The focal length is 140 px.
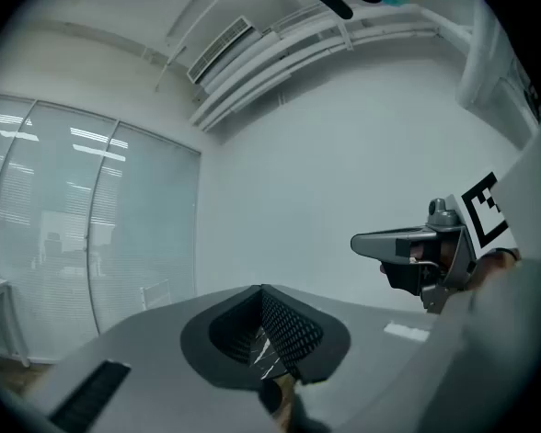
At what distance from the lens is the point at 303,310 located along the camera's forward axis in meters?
0.065

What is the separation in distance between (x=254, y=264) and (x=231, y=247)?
37.0cm

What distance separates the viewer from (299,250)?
1.058m

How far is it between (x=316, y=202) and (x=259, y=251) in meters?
0.666

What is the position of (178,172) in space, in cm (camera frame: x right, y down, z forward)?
(-112.8, -54.9, 146.9)

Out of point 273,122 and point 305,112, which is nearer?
point 305,112

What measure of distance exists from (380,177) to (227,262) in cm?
161.5

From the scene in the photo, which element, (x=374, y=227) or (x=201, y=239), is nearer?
(x=374, y=227)

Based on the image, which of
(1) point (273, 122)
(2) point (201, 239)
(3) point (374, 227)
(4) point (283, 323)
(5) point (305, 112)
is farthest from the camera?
(2) point (201, 239)

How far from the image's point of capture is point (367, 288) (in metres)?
0.744

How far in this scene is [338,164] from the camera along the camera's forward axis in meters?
0.970

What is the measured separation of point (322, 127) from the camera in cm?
106.4

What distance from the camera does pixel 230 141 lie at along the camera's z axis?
184.6cm

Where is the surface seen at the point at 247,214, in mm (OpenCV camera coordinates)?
(-233, -19, 1419)

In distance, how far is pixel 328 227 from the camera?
0.959 m

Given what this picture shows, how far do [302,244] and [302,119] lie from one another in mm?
1188

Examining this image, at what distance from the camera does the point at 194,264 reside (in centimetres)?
149.3

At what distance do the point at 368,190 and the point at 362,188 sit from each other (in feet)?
0.129

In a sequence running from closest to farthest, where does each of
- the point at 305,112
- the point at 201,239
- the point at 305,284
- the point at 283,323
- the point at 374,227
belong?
1. the point at 283,323
2. the point at 374,227
3. the point at 305,284
4. the point at 305,112
5. the point at 201,239

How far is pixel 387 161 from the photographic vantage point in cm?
76.4

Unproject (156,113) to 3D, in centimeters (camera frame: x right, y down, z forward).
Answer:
(-141.4, -130.7, 117.3)

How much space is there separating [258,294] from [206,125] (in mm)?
2291
